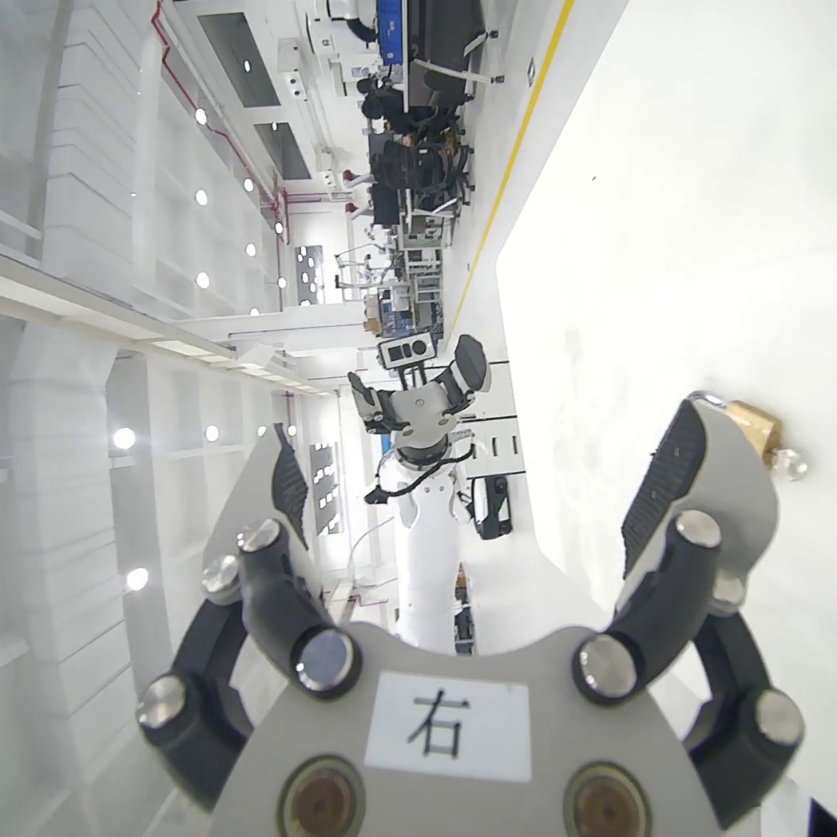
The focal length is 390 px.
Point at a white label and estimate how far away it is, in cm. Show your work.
Position in the image: (432, 724)
Opposite edges: (372, 719), (529, 734)
Size in pixels = sqrt((529 - 372)^2 + (734 - 719)^2) = 158 px
True size: about 2.2 cm
Depth = focal length * true size / size in pixels = 390 * 2.2 / 158 = 5.4 cm
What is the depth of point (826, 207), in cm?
16.6
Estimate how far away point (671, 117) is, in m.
0.249
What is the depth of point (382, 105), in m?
3.425
